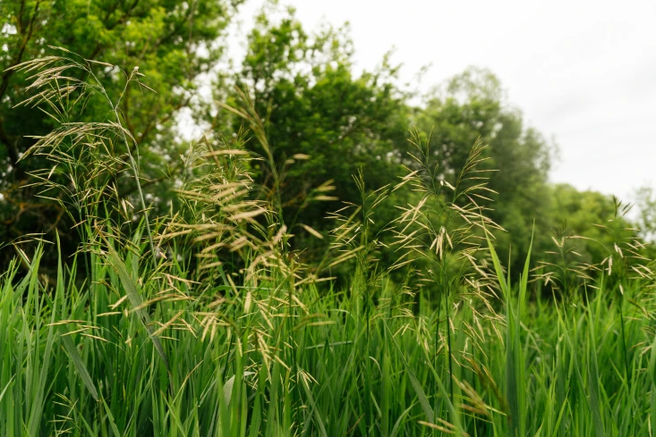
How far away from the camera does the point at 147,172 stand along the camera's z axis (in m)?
12.9

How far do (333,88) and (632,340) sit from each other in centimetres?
1471

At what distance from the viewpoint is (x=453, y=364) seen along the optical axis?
1.58 metres

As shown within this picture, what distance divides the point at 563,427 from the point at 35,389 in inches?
58.1

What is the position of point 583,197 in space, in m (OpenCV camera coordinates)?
(18.03, -1.45, 34.83)

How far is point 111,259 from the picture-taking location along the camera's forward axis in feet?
4.07

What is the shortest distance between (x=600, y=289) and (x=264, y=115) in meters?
15.4

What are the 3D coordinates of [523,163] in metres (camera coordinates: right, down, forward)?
(9.58, -2.67, 24.16)

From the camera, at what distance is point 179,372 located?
1.45 m

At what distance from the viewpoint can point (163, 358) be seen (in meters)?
1.27

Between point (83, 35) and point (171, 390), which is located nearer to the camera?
point (171, 390)

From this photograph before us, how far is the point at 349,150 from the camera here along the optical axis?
17569mm

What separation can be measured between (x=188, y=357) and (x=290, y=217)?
15.1 metres

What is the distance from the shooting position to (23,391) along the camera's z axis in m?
1.49

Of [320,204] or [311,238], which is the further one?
[320,204]

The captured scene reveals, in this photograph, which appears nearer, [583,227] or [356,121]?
[356,121]

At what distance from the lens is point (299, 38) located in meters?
17.3

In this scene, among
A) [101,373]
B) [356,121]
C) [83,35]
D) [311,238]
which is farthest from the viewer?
[356,121]

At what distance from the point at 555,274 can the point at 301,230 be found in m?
14.3

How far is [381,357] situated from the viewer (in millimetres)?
1871

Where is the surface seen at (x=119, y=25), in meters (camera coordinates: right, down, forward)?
(-4.89, -4.53, 11.61)

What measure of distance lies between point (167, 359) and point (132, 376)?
0.38 feet

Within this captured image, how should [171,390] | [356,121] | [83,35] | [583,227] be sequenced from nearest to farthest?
[171,390] → [83,35] → [356,121] → [583,227]
